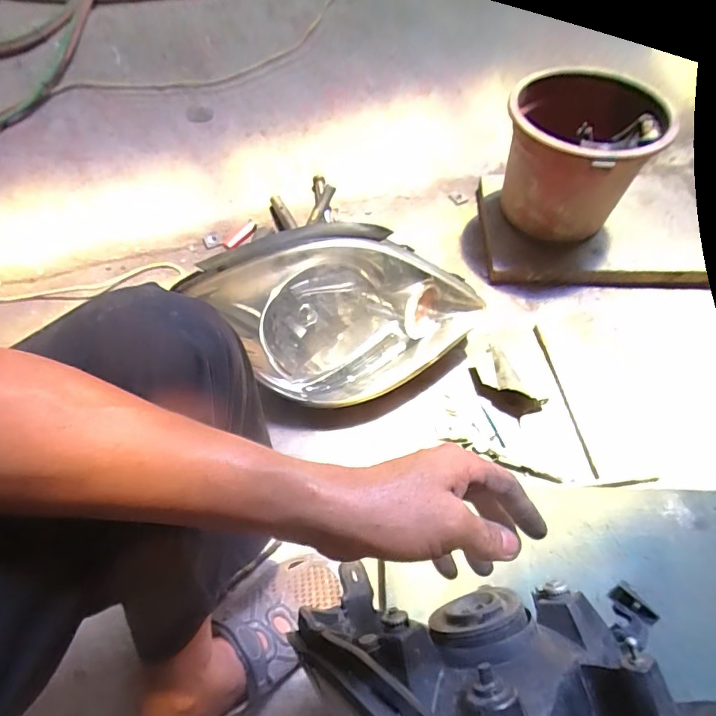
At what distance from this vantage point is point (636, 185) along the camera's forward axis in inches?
40.09

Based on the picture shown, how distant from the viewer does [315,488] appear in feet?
0.806

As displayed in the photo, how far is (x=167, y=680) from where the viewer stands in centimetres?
43.8

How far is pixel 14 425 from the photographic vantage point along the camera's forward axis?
0.226m

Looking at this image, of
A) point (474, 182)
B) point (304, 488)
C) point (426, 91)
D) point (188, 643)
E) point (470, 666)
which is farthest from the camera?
point (426, 91)

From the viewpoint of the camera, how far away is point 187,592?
0.375 metres

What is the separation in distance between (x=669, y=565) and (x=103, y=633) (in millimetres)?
699

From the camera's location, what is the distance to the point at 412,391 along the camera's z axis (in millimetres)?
784

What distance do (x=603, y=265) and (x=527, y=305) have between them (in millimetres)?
169

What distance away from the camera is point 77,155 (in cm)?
95.0

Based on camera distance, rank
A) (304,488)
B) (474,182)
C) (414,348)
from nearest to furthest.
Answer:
(304,488) → (414,348) → (474,182)

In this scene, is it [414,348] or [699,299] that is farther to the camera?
[699,299]

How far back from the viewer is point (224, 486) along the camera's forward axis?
24.3cm

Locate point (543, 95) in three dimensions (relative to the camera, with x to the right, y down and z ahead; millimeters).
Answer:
(359, -507, 903)

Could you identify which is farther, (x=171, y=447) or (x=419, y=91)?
(x=419, y=91)

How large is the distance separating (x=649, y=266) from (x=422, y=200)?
1.540 ft

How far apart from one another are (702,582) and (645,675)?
32.3cm

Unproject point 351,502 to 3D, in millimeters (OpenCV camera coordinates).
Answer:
(-3, 76, 244)

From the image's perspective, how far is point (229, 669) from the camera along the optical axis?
1.576 feet

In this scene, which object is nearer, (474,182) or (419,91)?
(474,182)

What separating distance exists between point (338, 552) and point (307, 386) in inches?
17.60

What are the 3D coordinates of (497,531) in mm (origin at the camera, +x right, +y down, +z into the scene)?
(84, 104, 279)

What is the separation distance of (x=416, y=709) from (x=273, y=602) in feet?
0.879
